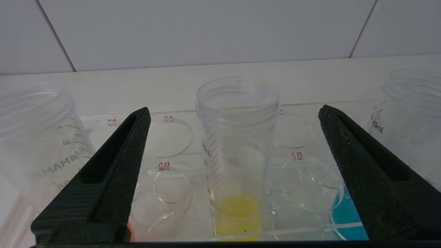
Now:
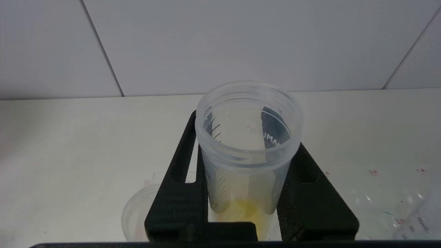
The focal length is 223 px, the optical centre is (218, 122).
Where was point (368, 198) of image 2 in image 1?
hidden
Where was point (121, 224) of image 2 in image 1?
hidden
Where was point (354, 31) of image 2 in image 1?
out of view
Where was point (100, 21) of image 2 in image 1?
out of view
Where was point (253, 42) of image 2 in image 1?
out of view
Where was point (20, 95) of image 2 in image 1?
out of view
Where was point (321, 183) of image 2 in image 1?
on the gripper
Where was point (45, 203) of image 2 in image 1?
out of view
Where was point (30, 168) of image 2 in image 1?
out of view
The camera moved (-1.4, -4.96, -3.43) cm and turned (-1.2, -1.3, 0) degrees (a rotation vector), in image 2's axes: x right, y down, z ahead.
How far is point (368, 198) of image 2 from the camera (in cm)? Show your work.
Match in image 1: hidden, so can't triangulate
Estimated depth: about 23.3 cm
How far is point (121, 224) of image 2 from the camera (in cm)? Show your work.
Match in image 1: hidden, so can't triangulate
Estimated depth: about 22.3 cm
